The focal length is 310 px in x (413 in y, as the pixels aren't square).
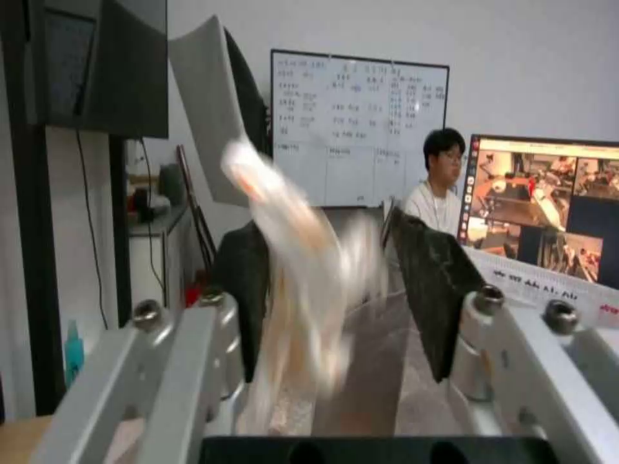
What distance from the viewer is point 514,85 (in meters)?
3.122

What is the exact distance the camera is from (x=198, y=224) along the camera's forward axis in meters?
2.599

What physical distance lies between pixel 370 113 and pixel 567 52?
7.248ft

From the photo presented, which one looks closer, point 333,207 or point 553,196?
point 553,196

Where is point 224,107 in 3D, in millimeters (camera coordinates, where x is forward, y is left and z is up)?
(1496, 409, 448)

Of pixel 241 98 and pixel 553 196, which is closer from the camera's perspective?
pixel 553 196

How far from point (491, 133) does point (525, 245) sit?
8.001ft

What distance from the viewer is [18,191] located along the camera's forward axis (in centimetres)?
64.3

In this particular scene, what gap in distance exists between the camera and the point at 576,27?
124.35 inches

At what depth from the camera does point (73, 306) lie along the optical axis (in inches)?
40.90

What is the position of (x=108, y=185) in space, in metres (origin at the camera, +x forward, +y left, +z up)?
(1.251, 0.806, 0.143)

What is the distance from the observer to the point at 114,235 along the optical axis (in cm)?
118.5

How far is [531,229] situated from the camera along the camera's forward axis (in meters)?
1.092

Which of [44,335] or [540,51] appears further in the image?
[540,51]

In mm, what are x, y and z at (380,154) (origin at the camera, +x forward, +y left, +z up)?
(2864, -642, 540)

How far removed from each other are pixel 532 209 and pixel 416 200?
2.925ft

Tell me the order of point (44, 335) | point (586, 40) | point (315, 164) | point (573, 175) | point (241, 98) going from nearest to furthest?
point (44, 335) < point (573, 175) < point (241, 98) < point (315, 164) < point (586, 40)

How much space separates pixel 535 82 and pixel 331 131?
2211mm

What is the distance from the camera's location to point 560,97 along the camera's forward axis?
3.236 m

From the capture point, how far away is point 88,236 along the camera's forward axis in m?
1.115

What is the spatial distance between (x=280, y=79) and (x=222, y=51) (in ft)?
3.927

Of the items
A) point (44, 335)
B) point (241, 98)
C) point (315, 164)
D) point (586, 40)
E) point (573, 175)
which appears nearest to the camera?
point (44, 335)

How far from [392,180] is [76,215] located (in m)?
2.464
